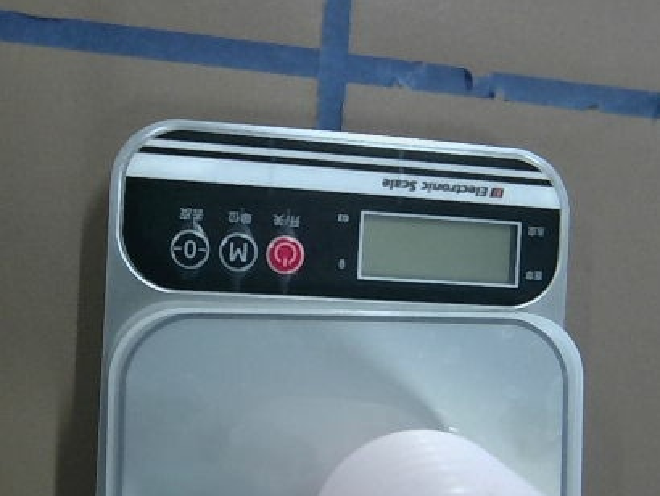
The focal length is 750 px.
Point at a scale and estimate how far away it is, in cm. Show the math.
Location: (322, 292)
Opposite edges: (104, 391), (580, 414)
Size in the image = √((580 - 104)² + (414 - 391)²) = 477 px
Actual size ≈ 14.6 cm
Distance from the camera = focal length · actual size / size in the image = 750 · 14.6 / 477 = 23.0 cm
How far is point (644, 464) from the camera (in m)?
0.28
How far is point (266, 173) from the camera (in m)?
0.23
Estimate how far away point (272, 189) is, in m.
0.23
